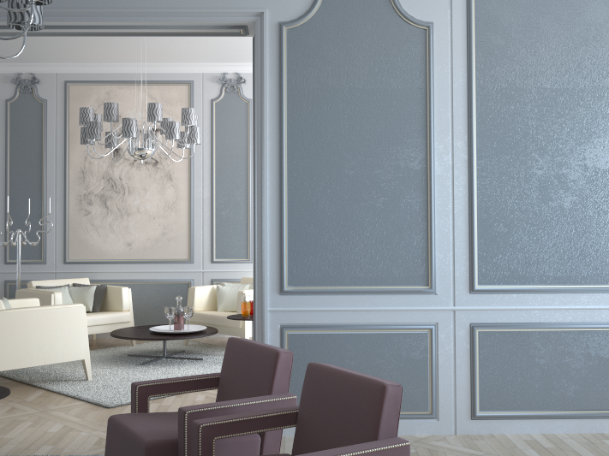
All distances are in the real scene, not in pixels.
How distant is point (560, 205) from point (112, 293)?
4.40m

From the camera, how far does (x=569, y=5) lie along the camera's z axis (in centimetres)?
403

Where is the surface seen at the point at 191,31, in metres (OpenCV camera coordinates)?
(-0.63, -1.09, 4.19)

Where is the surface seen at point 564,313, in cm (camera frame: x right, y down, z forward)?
(138, 45, 403)

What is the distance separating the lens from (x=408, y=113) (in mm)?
4014

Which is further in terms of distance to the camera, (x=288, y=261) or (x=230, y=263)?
(x=230, y=263)

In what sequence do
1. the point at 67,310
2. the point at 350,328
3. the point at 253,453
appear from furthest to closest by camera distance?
the point at 67,310
the point at 350,328
the point at 253,453

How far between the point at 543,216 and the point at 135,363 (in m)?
3.53

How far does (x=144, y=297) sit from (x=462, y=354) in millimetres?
4336

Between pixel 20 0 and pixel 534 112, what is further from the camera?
pixel 534 112

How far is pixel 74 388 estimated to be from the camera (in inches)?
203

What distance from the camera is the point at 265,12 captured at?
13.1 feet

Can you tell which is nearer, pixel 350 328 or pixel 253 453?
pixel 253 453

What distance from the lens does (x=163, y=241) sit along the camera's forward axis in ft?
25.0

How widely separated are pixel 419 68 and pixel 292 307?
1.44 metres

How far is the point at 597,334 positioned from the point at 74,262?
5237 millimetres

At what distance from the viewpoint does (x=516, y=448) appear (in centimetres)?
377

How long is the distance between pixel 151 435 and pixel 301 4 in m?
2.38

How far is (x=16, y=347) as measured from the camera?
505 cm

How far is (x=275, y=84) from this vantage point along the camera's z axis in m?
4.00

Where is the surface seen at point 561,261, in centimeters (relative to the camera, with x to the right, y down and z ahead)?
(136, 18, 403)

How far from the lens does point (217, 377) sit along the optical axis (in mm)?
3238

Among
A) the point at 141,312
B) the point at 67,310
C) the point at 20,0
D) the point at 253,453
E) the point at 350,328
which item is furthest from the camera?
the point at 141,312
